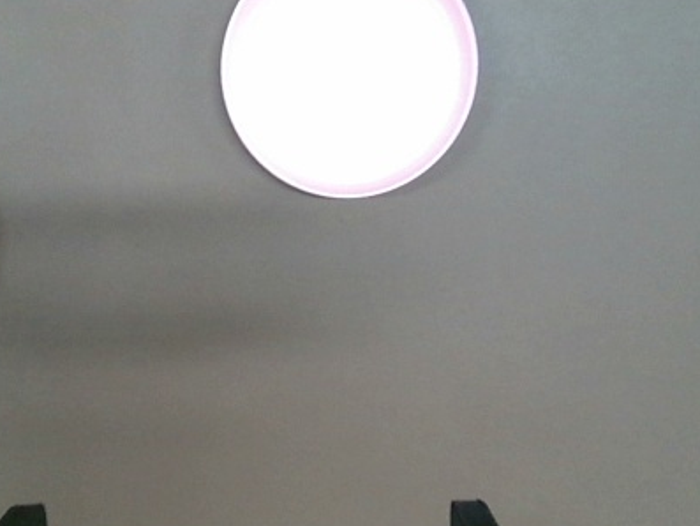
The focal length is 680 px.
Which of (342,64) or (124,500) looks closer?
(342,64)

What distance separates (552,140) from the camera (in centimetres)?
56.8

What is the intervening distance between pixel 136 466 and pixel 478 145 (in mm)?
418

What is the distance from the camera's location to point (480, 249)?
0.59 metres

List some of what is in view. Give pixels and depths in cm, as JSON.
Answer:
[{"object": "pink plate", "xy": [350, 66], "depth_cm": 54.0}]

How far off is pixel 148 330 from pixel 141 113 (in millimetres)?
187

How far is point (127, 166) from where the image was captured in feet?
1.83

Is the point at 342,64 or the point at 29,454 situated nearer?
the point at 342,64

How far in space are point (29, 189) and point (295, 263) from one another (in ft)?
0.77

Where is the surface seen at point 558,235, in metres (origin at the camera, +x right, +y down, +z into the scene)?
(0.173, -0.023, 0.586)

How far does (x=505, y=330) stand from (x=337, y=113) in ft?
0.77

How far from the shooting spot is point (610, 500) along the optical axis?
0.64m

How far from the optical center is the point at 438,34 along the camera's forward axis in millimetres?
536

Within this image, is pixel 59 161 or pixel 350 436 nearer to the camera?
pixel 59 161

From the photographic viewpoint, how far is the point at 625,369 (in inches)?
24.16

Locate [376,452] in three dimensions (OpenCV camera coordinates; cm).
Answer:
(2.3, 17.2, 62.3)

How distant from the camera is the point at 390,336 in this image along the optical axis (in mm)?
599

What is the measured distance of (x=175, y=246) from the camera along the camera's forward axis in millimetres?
575
